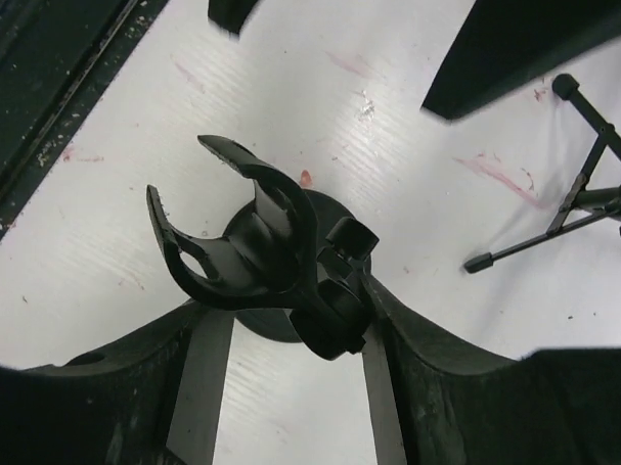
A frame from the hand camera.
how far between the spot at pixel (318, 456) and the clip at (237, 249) ~25.6 cm
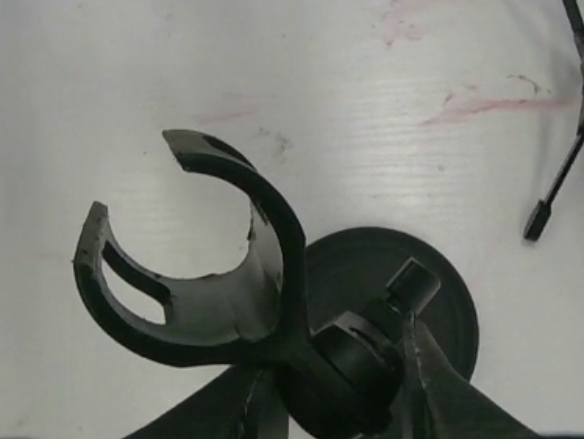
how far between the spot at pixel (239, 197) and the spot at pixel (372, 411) ~25.6 cm
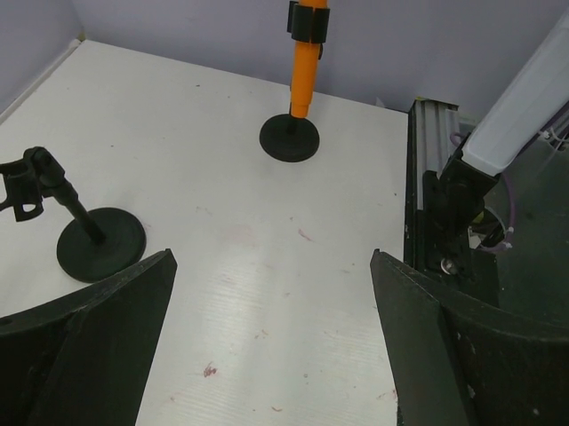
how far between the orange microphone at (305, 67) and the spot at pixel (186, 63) ~37.6 cm
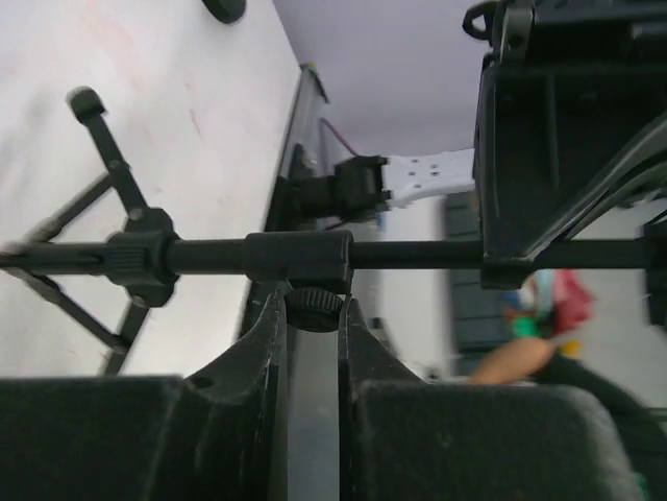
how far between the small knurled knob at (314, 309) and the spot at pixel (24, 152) ~22.3 cm
